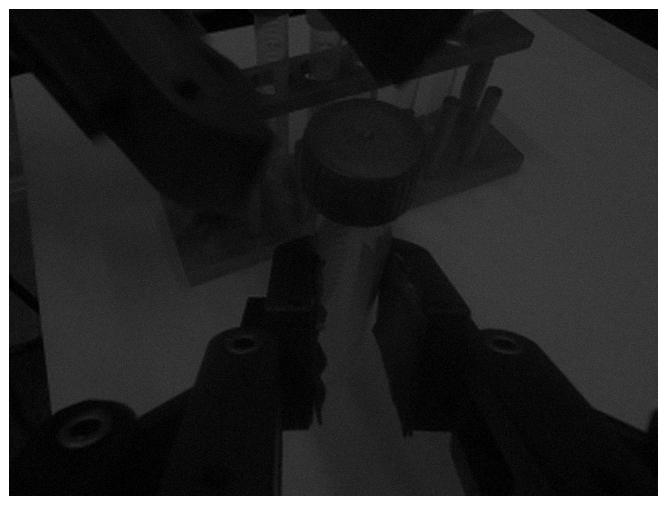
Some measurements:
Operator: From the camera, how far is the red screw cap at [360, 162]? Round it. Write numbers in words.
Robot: Six centimetres.
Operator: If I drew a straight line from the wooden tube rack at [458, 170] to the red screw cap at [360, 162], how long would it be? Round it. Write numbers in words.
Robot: Twenty-six centimetres.
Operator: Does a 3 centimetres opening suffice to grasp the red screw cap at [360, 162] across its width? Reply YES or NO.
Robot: YES.
